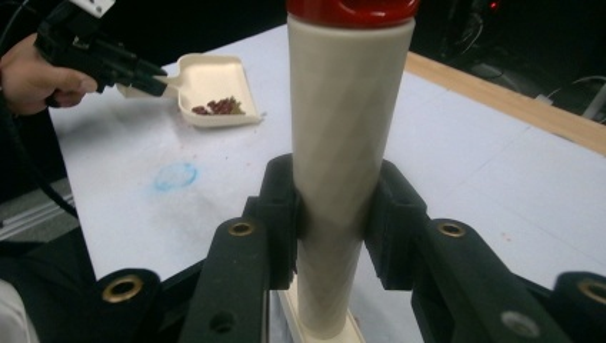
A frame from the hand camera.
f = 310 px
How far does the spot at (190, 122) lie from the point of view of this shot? I'd say 41.2 cm.
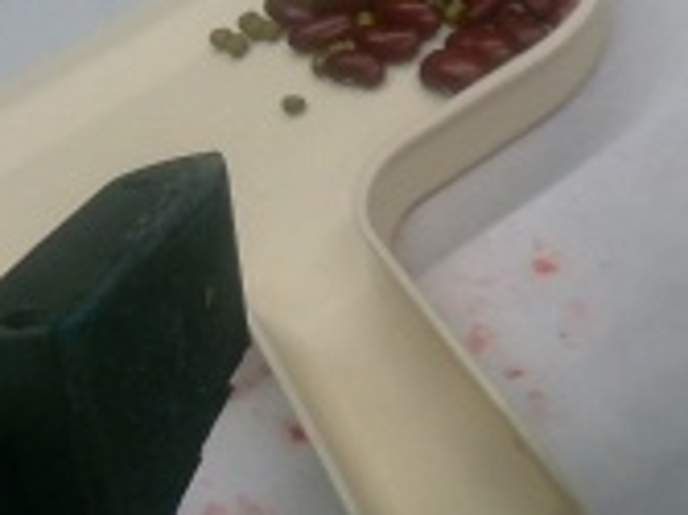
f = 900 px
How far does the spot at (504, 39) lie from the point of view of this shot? I'd say 18.4 cm.
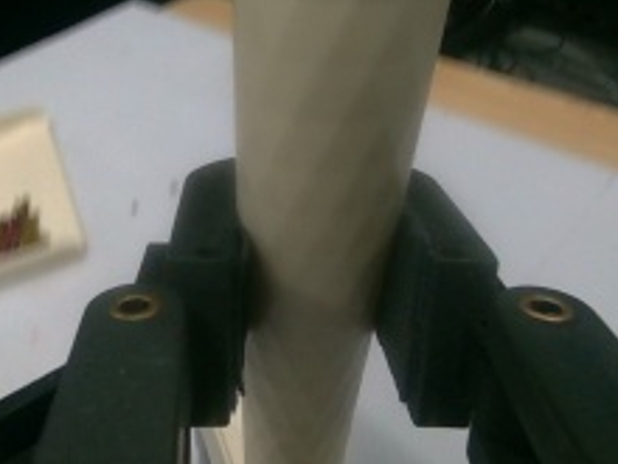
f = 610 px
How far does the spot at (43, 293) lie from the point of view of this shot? I'd say 34.3 cm.
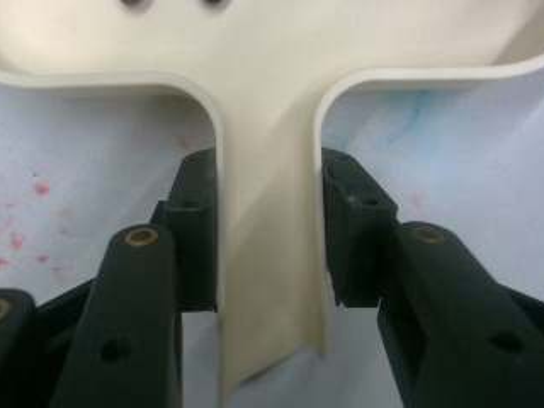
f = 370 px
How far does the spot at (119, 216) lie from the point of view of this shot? I'd say 10.9 cm.
